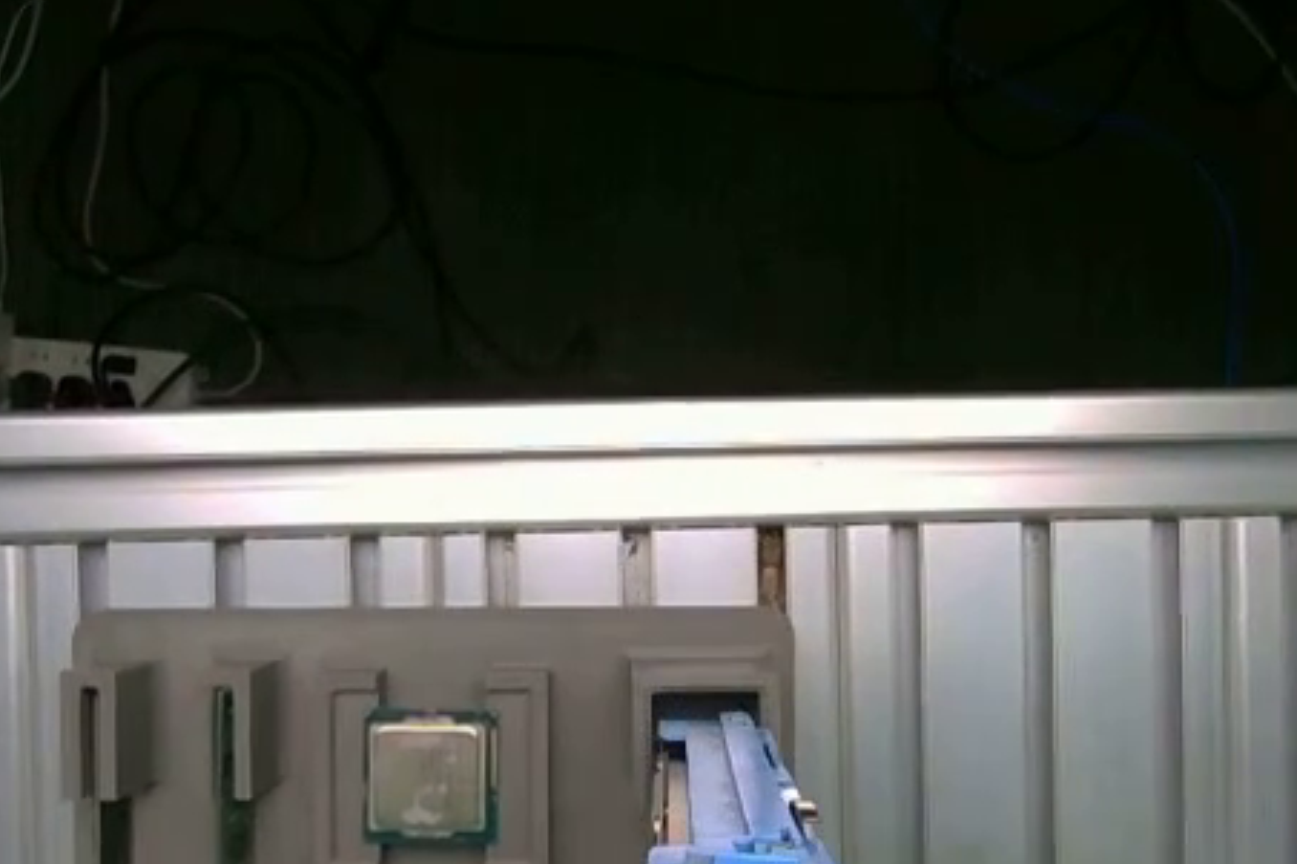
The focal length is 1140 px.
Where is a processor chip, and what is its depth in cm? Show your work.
Location: (428, 759)
Endpoints: (368, 776), (492, 776)
Apparent span = 492 - 368 = 124 px
Real span ≈ 3.4 cm
Depth = focal length × real span / apparent span = 1140 × 3.4 / 124 = 31.3 cm
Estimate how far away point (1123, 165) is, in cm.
117.0
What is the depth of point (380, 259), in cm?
114.1
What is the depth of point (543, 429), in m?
0.331
